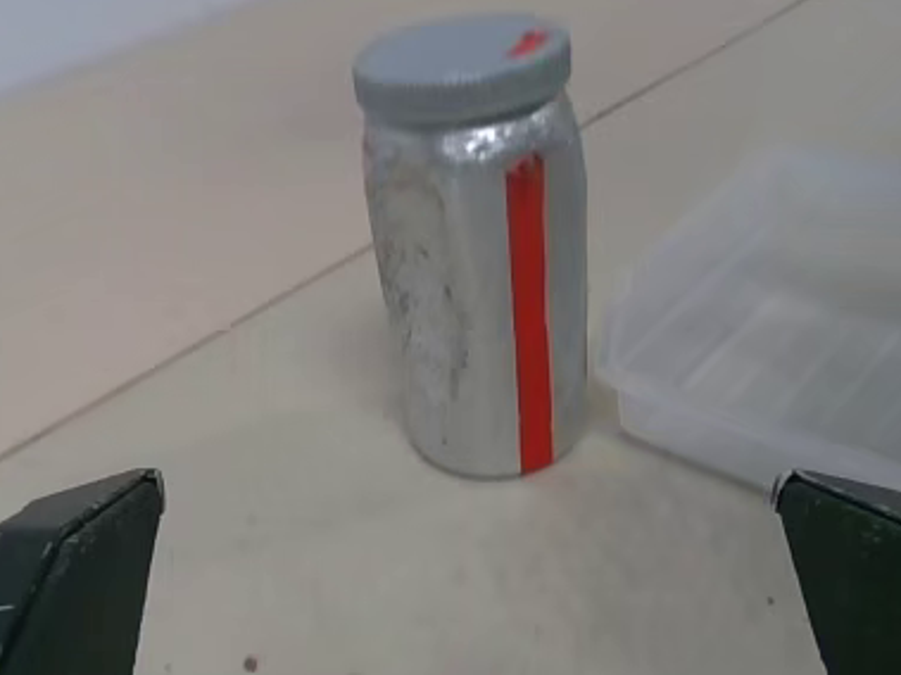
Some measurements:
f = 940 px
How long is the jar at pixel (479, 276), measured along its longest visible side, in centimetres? 11.2 cm.
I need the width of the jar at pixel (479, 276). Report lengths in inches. 2.0 in.
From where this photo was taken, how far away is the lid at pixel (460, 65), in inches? 7.6 in.
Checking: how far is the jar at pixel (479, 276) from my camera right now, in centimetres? 21.2 cm.
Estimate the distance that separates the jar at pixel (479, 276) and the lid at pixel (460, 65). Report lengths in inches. 1.8 in.
